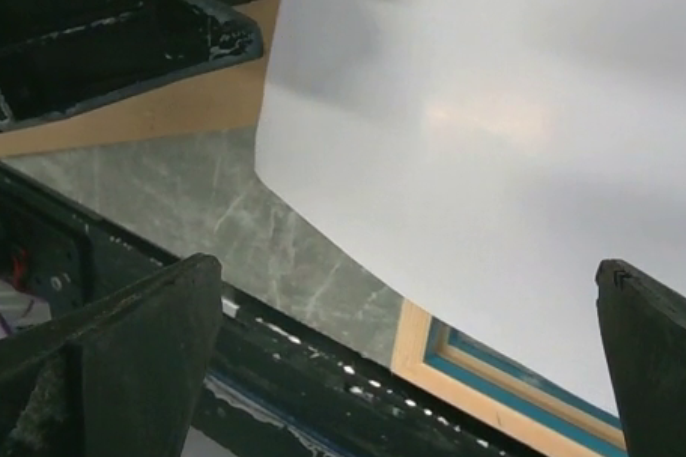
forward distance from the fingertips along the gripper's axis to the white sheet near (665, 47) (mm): 98
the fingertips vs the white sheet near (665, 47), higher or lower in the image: lower
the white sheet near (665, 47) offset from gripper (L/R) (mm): right: 85
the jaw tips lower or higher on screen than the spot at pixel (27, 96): lower
